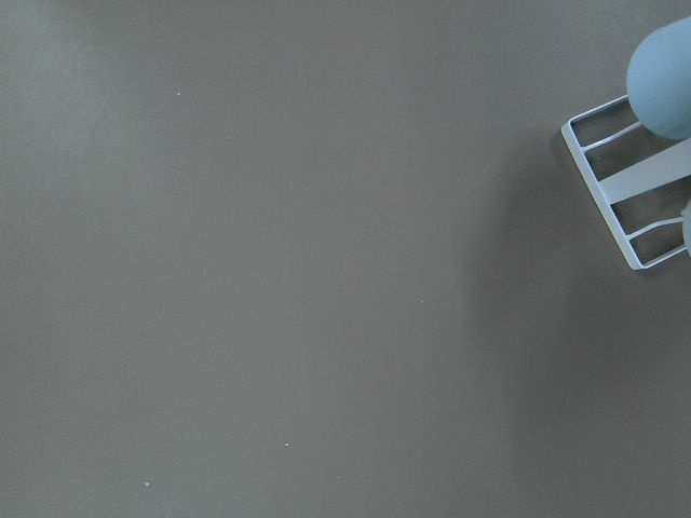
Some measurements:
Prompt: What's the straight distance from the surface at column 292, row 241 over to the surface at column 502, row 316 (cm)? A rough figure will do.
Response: That's roughly 18 centimeters.

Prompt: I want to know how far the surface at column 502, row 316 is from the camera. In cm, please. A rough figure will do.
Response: Approximately 40 centimeters.

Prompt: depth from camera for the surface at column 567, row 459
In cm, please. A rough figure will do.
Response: 39 centimeters from the camera.

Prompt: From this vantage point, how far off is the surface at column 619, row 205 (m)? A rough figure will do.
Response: Close to 0.41 meters.

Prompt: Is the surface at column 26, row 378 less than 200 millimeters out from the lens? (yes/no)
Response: no

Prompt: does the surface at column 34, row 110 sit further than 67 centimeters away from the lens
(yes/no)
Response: no

